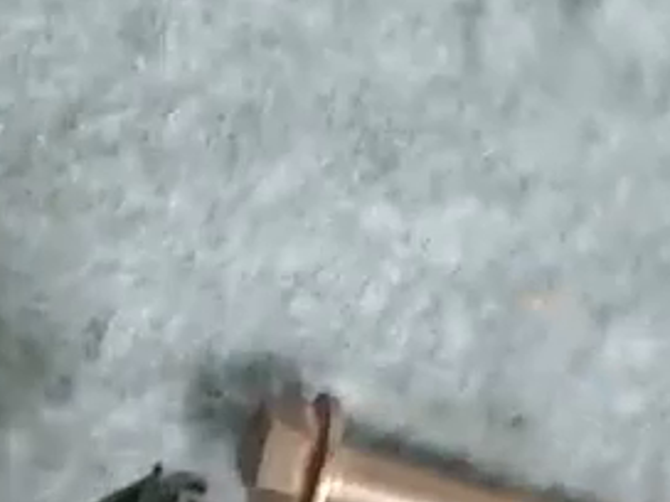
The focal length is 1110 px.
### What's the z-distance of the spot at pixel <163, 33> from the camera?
16.7cm

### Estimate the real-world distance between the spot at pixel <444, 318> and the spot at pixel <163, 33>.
5.9cm

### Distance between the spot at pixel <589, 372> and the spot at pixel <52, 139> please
8.7cm

